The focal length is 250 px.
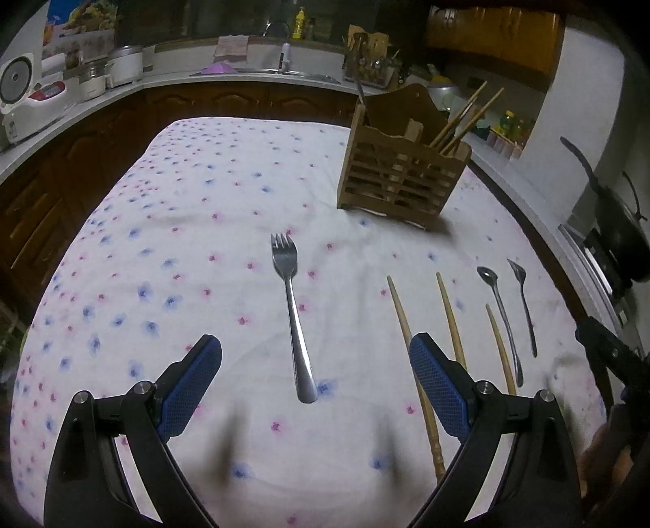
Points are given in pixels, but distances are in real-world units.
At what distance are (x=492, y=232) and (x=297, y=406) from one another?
435 mm

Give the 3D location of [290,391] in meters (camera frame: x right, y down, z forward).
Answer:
(-0.016, 0.088, 0.162)

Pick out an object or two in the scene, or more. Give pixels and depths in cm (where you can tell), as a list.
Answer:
- wooden utensil caddy (400,179): 28.1 cm
- rice cooker (24,98)
- fork (291,313): 20.6 cm
- table (183,228): 24.6 cm
- black pan (617,228)

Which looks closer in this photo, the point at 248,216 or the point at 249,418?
the point at 249,418

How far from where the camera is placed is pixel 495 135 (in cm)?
81.1

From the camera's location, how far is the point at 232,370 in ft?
0.537

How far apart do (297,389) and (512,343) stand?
0.255 metres

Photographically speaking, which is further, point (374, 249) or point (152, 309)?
point (374, 249)

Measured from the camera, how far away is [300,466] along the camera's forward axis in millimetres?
127

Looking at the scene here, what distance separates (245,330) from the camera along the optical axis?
0.187 m

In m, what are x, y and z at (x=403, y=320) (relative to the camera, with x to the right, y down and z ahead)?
(0.085, 0.050, 0.219)

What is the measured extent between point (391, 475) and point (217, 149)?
49.4cm

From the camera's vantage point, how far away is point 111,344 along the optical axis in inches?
5.86

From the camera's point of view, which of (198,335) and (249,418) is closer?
(249,418)

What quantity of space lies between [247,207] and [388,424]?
26.6cm

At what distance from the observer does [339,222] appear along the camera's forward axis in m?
0.298

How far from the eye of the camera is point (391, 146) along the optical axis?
0.823ft

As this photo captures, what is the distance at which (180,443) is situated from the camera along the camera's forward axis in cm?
11.8
